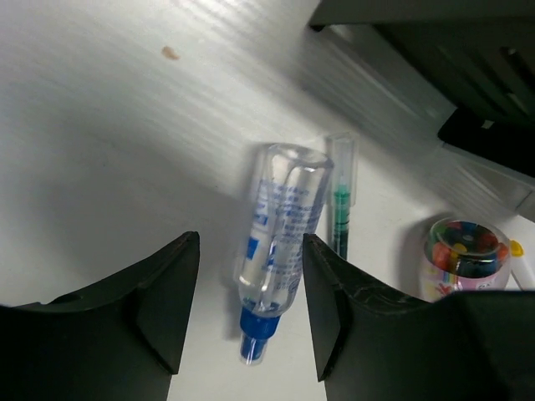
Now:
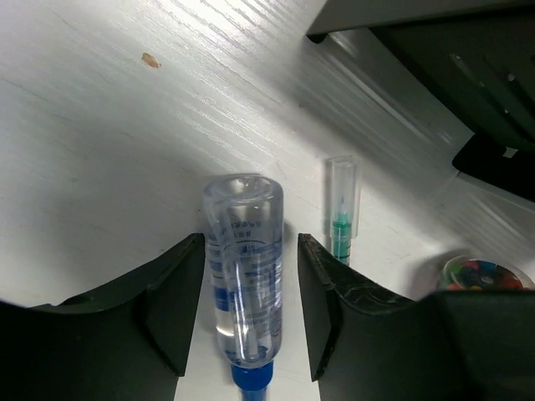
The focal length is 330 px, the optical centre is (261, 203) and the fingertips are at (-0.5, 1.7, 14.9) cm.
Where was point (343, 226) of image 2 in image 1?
[343, 196]
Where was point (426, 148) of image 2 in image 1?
[415, 122]
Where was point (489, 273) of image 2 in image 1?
[470, 232]
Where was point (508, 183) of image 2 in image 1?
[486, 151]
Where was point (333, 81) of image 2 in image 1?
[332, 65]
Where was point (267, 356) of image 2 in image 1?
[279, 309]
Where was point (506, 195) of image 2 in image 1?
[486, 163]
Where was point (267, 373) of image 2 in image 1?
[272, 326]
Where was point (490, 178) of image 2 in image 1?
[471, 148]
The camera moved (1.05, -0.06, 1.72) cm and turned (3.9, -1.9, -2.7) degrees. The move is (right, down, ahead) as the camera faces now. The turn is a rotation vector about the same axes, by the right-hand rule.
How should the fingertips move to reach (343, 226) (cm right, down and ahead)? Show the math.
Match in image 1: (343, 196)
Lens distortion: small
With the camera's turn undone = (343, 196) rotated by (-3.9, 1.9, 2.7) degrees = (355, 223)
Disparity in x = 355 - 343 = 12 px
Pixels from centre = 355 - 261 = 94 px
Depth = (focal length × move right - pixels from centre × move ahead) / disparity = (330 × 1.05 - 94 × 1.72) / 12 = (346.5 - 161.68) / 12 = 184.82 / 12 = 15.4 cm
Right of the camera = (x - centre x) × depth / focal length = (343 - 261) × 15.4 / 330 = 3.8 cm
Down from the camera = (y - centre y) × depth / focal length = (226 - 203) × 15.4 / 330 = 1.1 cm
From the fingertips = (right, down, depth) - fingertips = (3.8, 1.1, 15.4) - (-0.5, 1.7, 14.9) = (4.3, -0.6, 0.5) cm
Between the fingers? maybe
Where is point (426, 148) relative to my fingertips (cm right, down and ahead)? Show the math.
Match in image 1: (415, 122)
Lens distortion: small
With the camera's turn undone = (415, 122) rotated by (-3.9, 1.9, 2.7) degrees = (429, 152)
Disparity in y = 152 - 148 = 4 px, too small to triangulate
Depth by eye ≈ 15.7 cm
Right of the camera ≈ 8.0 cm
Down from the camera ≈ -2.7 cm
From the fingertips = (right, down, depth) - fingertips = (8.0, -2.7, 15.7) - (-0.5, 1.7, 14.9) = (8.5, -4.4, 0.8) cm
Between the fingers? no
